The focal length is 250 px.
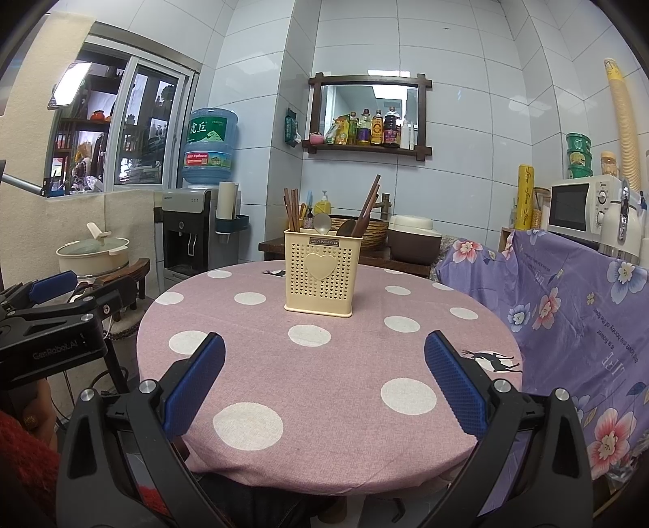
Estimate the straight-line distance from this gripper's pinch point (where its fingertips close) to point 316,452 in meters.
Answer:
0.148

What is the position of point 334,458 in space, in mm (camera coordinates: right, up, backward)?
(9, -178, -175)

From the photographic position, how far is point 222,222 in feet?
3.437

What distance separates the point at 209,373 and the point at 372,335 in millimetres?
357

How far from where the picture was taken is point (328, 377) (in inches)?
11.68

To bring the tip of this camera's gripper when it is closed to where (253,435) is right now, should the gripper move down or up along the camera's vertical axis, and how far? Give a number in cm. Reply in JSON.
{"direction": "down", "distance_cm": 13.2}

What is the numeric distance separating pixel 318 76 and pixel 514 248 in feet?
5.166

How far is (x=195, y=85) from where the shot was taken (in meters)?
1.044

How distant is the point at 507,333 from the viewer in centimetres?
40.6

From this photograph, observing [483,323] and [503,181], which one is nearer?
[483,323]

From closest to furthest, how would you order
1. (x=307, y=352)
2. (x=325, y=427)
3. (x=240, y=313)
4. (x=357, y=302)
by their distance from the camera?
1. (x=325, y=427)
2. (x=307, y=352)
3. (x=240, y=313)
4. (x=357, y=302)

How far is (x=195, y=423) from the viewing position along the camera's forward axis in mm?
189

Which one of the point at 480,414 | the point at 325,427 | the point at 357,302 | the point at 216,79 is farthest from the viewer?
the point at 216,79

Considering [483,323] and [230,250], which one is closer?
[483,323]

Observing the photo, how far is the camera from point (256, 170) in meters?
1.185

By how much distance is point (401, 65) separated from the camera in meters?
1.176

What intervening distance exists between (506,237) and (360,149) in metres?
1.013

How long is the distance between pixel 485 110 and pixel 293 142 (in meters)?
1.215

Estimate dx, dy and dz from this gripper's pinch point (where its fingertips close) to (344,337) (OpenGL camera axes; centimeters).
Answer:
(3.2, -8.8, -27.4)

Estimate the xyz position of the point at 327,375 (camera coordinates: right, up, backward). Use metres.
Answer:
(0.004, -0.147, -0.302)

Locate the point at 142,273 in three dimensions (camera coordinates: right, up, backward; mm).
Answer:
(-539, -33, -595)

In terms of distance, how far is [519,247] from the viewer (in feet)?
3.149

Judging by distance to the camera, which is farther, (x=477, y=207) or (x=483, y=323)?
(x=477, y=207)

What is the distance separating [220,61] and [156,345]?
1690 mm

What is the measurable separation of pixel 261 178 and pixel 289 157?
272 mm

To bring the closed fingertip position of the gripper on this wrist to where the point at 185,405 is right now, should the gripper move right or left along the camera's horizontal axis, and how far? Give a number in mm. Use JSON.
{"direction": "left", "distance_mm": 51}

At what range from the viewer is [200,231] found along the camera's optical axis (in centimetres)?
102.3
